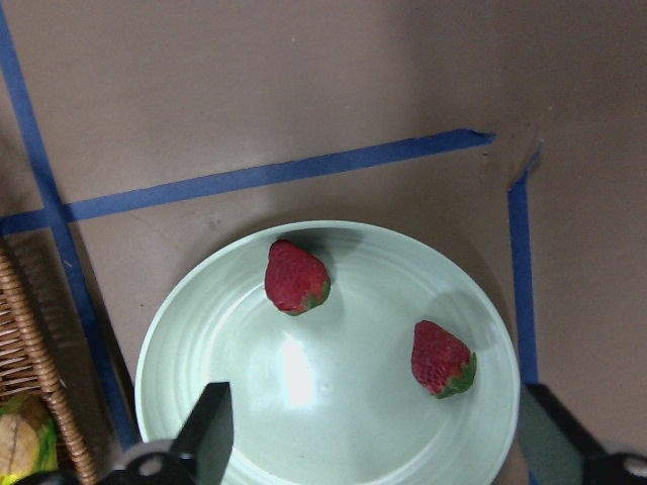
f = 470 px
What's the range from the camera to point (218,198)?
24.2 centimetres
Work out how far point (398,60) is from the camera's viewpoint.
22.4 centimetres
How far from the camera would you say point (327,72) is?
22.6 centimetres
